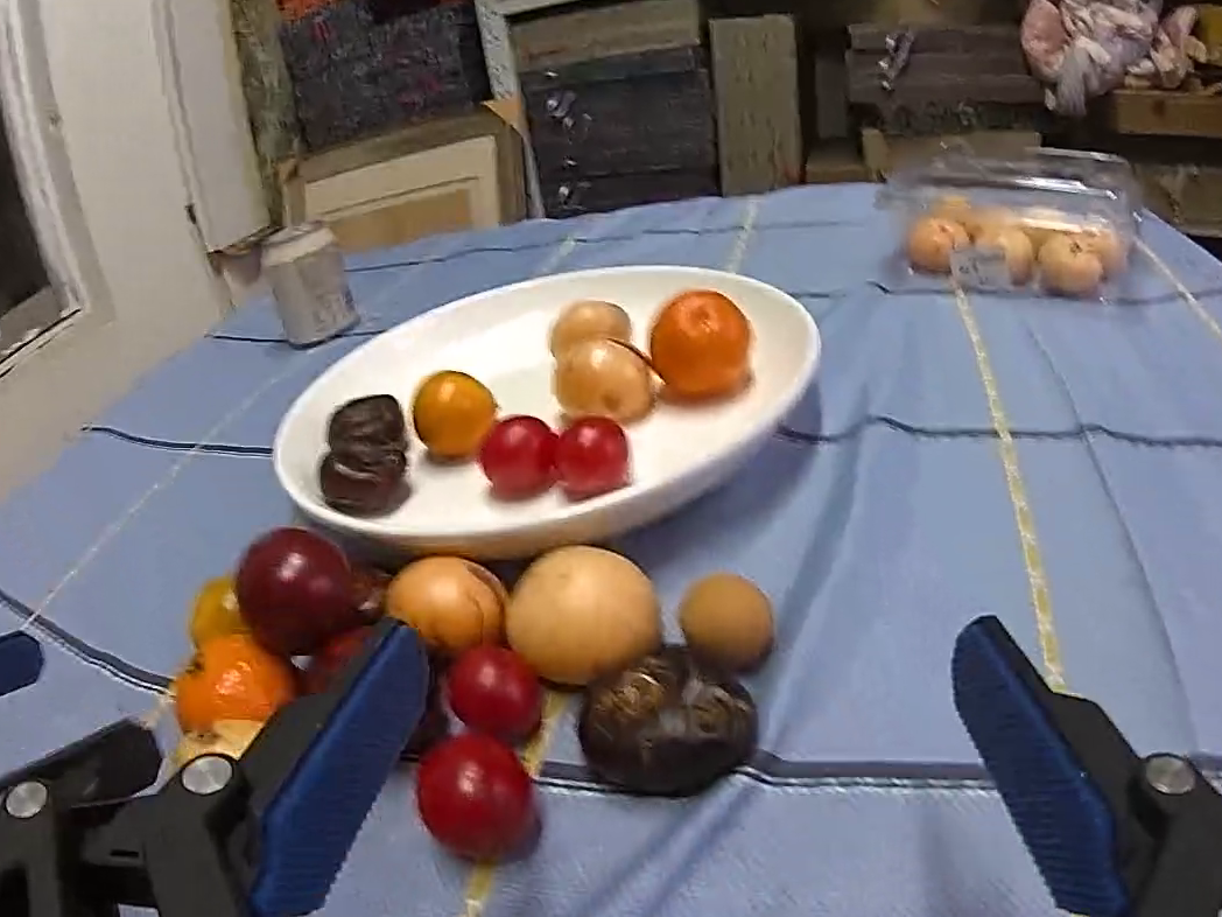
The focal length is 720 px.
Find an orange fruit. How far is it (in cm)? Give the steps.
Pixel: (701, 333)
Opposite edges: (700, 291), (700, 399)
Span in the image = 399 - 291 = 108 px
Real span: about 5.0 cm
Depth = focal length * real span / span in the image = 720 * 5.0 / 108 = 33.3 cm
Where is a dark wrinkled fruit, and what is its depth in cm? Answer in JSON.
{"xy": [662, 727], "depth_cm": 16.8}
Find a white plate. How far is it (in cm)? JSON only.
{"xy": [494, 337], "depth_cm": 41.2}
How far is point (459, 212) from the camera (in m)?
1.38
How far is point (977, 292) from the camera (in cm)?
41.8
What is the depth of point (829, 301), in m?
0.43
